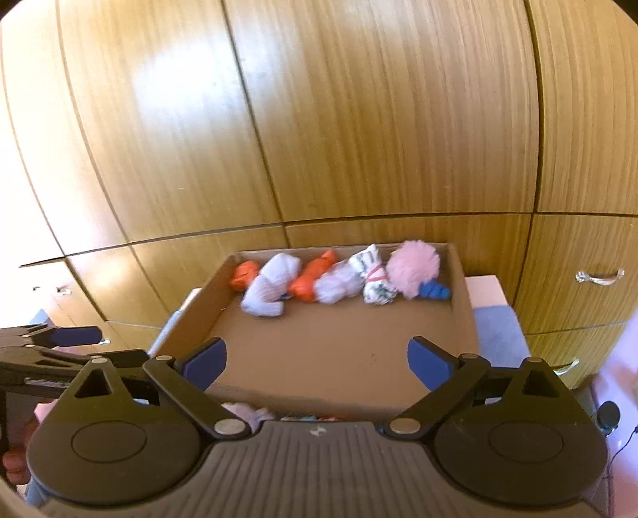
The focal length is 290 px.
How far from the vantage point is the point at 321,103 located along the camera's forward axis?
0.922 feet

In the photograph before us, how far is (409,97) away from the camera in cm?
25.5

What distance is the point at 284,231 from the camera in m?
0.391

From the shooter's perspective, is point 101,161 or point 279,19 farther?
point 101,161

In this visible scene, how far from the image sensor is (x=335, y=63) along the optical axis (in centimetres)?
25.0

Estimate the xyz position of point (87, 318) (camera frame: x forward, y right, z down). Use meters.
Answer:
(0.716, -0.740, 0.176)

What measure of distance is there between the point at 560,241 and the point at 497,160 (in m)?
0.149

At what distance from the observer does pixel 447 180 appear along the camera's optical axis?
297 mm

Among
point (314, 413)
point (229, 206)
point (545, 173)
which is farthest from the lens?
point (229, 206)

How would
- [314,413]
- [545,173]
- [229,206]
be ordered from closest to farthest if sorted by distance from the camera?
[314,413], [545,173], [229,206]

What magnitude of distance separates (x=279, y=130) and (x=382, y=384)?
0.282 metres

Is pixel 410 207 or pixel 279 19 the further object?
pixel 410 207

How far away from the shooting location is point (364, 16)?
21.2 centimetres

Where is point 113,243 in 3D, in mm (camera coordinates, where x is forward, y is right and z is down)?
(502, -423, -40)

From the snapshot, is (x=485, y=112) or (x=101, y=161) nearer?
(x=485, y=112)

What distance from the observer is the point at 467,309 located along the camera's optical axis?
0.791ft

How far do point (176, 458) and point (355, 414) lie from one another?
6.62 inches

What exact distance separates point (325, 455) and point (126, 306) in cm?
75.0

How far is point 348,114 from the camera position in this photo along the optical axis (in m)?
0.281

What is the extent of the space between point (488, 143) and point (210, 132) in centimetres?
32.3

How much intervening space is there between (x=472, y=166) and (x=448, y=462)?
311 millimetres

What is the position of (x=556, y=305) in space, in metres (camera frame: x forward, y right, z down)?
(0.348, 0.367, 0.065)

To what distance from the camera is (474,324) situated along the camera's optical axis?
0.221m
